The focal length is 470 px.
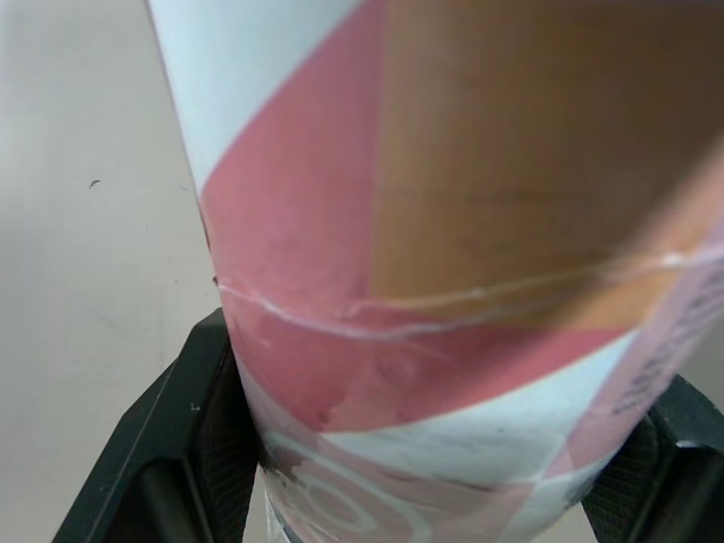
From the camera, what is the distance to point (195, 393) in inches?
2.50

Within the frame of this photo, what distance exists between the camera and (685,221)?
0.144ft

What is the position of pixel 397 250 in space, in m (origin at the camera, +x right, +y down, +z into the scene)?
(0.003, -0.002, 0.044)

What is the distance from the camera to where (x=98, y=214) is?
4.96 inches

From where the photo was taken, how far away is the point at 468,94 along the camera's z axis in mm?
38

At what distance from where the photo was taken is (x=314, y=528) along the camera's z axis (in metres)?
0.078

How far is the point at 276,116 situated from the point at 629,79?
0.099 ft

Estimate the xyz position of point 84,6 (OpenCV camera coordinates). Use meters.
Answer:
(-0.087, -0.083, 0.146)

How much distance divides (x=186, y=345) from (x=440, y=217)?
49mm

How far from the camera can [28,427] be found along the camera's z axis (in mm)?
110

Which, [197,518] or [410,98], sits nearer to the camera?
[410,98]

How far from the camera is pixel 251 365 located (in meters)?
0.061

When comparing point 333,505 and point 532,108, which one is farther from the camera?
point 333,505

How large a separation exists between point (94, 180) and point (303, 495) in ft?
0.346

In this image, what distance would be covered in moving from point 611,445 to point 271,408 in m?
0.046

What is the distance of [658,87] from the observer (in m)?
0.038
